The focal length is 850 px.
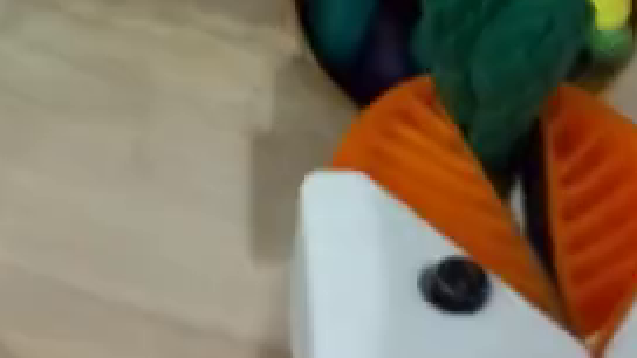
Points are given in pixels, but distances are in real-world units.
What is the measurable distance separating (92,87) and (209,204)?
3.19 inches

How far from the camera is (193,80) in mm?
412

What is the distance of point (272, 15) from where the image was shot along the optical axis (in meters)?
0.414

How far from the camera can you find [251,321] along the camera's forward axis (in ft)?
1.363

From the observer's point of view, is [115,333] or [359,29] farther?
[115,333]

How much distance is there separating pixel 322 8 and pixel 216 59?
8.3 centimetres

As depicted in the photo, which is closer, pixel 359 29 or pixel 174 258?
pixel 359 29

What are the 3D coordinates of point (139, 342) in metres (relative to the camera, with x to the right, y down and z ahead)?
(-0.086, 0.078, 0.413)

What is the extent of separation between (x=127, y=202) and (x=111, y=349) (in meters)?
0.071

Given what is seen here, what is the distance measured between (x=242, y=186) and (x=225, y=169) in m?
0.011

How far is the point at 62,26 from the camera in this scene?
408 millimetres

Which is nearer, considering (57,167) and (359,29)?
(359,29)

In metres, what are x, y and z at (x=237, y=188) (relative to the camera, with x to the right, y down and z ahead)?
(-0.040, 0.004, 0.414)

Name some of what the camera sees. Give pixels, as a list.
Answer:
- vegetable (499,38)

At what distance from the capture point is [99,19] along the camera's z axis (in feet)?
1.341

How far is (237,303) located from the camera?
1.361 feet

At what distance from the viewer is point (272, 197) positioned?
41.5cm

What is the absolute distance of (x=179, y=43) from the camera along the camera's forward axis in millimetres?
411
